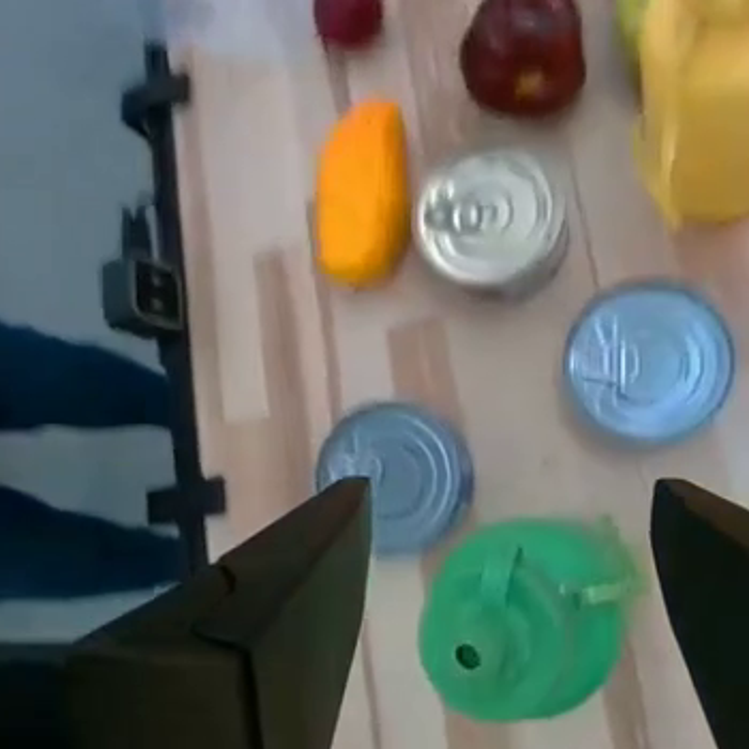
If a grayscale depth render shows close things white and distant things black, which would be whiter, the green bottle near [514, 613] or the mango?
The green bottle
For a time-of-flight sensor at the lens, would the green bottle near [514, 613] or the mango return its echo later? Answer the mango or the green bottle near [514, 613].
The mango
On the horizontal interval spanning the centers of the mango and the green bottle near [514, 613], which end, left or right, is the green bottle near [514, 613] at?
Right
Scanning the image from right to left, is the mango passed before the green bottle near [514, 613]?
No
